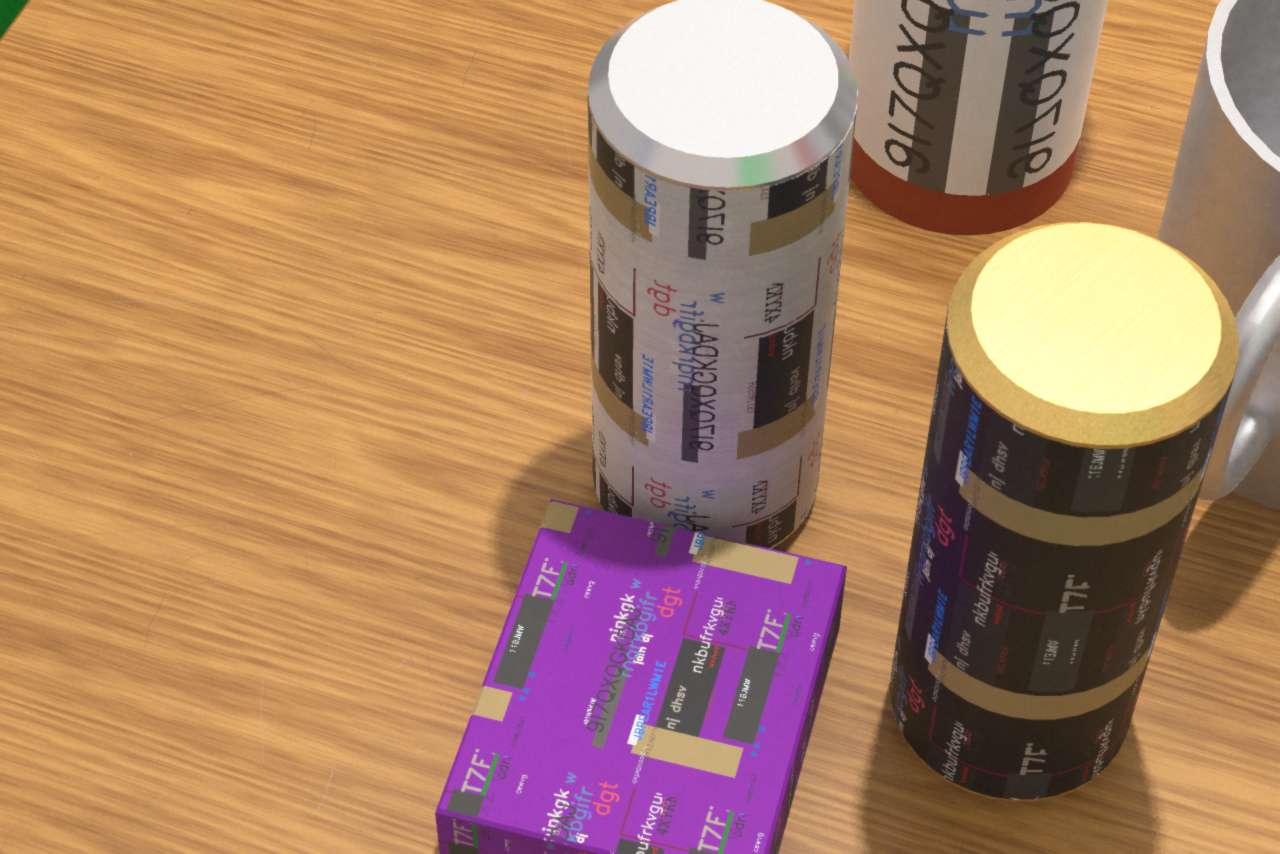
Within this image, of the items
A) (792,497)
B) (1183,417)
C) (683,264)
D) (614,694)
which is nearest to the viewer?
(1183,417)

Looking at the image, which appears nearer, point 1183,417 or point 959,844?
point 1183,417

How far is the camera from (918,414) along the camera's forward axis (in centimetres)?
62.4

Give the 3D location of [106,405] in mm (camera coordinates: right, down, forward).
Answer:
(-129, -5, 624)

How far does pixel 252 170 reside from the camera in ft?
2.204

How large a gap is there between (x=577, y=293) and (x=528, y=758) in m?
0.152

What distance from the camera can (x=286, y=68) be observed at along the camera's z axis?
69.5 cm

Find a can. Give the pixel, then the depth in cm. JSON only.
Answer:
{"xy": [1055, 502], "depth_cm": 46.9}

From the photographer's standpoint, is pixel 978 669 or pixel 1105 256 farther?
pixel 978 669

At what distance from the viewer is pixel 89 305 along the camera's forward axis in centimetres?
64.3

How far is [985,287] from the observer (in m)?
0.472

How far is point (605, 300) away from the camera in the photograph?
53.9 centimetres

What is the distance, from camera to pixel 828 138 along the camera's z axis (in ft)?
1.633

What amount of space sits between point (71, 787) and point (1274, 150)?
0.322 m

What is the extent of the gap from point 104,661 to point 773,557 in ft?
0.498

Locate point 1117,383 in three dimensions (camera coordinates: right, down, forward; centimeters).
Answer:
(8.5, -0.8, 45.8)

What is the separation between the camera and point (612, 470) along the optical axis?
1.909ft

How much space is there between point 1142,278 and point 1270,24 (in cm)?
14.5
